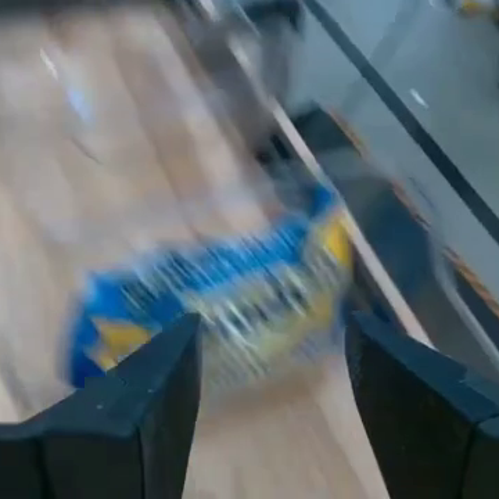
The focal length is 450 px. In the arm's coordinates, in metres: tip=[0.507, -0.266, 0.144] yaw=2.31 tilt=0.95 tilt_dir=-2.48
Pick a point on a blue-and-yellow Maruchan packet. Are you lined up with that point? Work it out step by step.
Blue-and-yellow Maruchan packet: pixel (262, 282)
Where the gripper would land if lowered straight down: (227, 444)
Error right in the image ≈ 0.003 m
Error up in the image ≈ 0.034 m
Image right, in the arm's axes = (cos(yaw), sin(yaw)) = (cos(2.31), sin(2.31)) = (-0.674, 0.739)
Image up, in the arm's axes = (-sin(yaw), cos(yaw)) = (-0.739, -0.674)
Move = error right * image right + error up * image up = 0.003 * (-0.674, 0.739) + 0.034 * (-0.739, -0.674) = (-0.027, -0.021) m
New position = tip + move = (0.507, -0.266) + (-0.027, -0.021) = (0.480, -0.287) m
Distance to move = sqrt((-0.027)^2 + (-0.021)^2) = 0.034 m
Lined up (within 0.02 m)? 0.034 >= 0.02, so no
